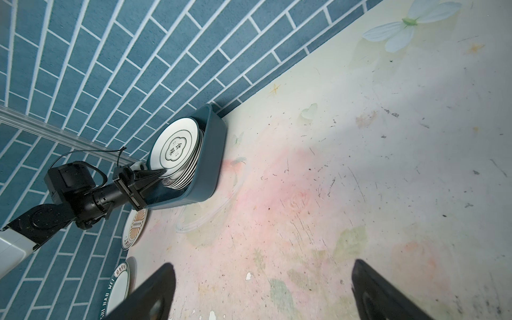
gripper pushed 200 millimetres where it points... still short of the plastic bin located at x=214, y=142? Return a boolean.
true
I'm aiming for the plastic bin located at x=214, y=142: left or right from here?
left
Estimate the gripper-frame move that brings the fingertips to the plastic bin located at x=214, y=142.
109 millimetres left, then 63 millimetres down, then 363 millimetres forward
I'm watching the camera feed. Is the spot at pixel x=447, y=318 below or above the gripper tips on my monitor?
below
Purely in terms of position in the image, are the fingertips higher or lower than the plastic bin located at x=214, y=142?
lower
